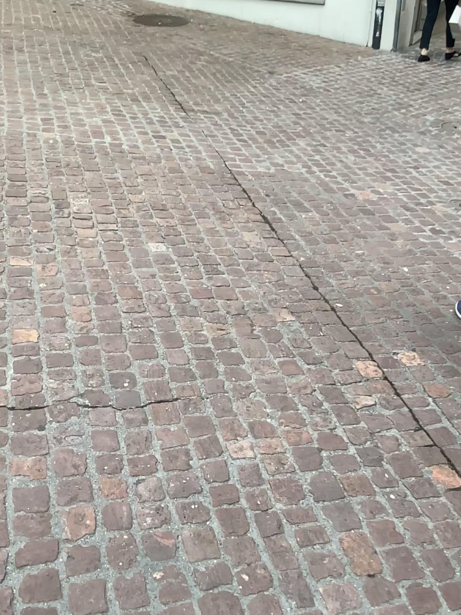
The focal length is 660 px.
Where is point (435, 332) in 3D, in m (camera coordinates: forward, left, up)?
(2.82, -0.88, -0.11)

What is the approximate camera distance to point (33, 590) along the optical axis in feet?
5.13

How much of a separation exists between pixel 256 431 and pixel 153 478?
396 mm

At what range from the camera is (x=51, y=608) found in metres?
1.53

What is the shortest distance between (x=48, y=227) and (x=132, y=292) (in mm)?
700

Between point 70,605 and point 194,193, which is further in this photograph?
point 194,193

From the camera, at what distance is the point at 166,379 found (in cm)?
232

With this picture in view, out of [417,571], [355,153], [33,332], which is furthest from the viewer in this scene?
[355,153]

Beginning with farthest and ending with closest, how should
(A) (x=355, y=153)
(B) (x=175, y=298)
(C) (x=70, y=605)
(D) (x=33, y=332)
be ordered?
1. (A) (x=355, y=153)
2. (B) (x=175, y=298)
3. (D) (x=33, y=332)
4. (C) (x=70, y=605)

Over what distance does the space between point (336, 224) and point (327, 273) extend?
24.8 inches

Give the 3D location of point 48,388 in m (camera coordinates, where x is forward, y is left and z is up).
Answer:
(2.19, 0.60, -0.27)

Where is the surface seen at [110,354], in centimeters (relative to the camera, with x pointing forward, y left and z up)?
(239, 43, -17)

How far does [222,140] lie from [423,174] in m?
1.43

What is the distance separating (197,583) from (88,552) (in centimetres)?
28

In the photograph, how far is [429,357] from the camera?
2656 mm

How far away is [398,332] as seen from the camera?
9.16 feet

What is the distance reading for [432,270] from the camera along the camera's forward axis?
3.35 m

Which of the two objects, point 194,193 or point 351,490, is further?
point 194,193

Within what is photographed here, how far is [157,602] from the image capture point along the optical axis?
1582 millimetres

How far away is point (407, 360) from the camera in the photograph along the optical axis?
2621mm

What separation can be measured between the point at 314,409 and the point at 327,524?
1.66 ft

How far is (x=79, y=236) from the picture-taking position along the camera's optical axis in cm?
314

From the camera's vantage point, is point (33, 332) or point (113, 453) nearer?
point (113, 453)
